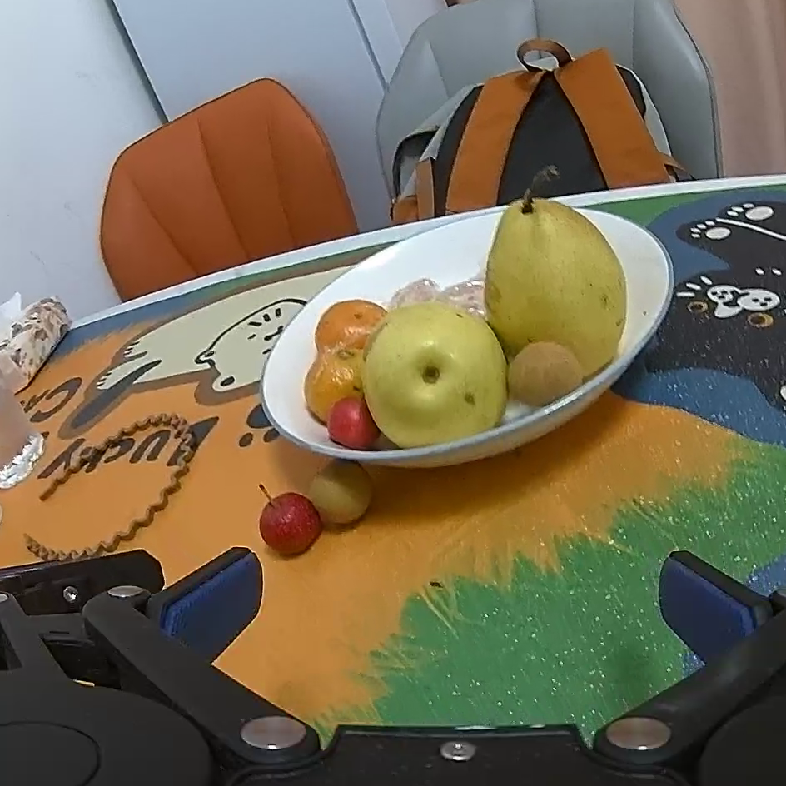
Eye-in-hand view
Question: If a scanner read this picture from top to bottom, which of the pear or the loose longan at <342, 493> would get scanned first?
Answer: the pear

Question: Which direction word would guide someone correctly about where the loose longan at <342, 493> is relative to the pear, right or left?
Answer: left

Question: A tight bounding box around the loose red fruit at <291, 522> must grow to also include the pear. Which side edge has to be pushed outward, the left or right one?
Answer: right

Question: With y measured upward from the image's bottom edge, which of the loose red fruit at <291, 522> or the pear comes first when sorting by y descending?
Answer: the pear

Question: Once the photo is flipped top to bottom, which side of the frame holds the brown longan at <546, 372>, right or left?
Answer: right

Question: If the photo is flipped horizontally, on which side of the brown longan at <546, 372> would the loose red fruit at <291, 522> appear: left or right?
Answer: right

